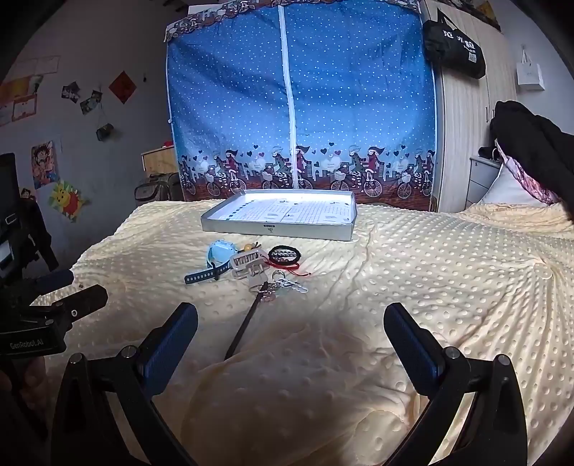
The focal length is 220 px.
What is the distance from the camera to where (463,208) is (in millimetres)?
1036

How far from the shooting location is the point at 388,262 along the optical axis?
14.26 inches

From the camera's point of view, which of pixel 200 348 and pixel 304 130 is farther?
pixel 304 130

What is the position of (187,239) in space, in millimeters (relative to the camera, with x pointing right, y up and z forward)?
(-220, 4, 447)

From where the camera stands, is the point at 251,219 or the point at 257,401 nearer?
the point at 257,401

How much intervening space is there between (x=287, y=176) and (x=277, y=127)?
0.265 m

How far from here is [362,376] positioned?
0.544 ft

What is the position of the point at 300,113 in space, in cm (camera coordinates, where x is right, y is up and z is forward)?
(5.9, 63.0, 95.0)

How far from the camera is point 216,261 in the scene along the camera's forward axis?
37.6 centimetres

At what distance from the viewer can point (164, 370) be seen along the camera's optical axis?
2.55 inches

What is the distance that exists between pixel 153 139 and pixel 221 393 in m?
2.965

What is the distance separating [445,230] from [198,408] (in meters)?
0.504

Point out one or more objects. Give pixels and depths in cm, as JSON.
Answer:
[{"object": "shallow silver tray", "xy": [273, 229], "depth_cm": 44.7}, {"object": "cream dotted bedspread", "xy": [431, 287], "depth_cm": 28.5}, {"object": "pale blue watch", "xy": [221, 255], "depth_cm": 37.4}]

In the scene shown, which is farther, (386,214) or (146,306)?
(386,214)

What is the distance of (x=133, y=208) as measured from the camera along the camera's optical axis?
2.081 meters

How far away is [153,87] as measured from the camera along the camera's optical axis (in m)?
1.896

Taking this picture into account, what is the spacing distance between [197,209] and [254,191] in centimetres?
19.1

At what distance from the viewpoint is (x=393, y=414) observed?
4.60 inches
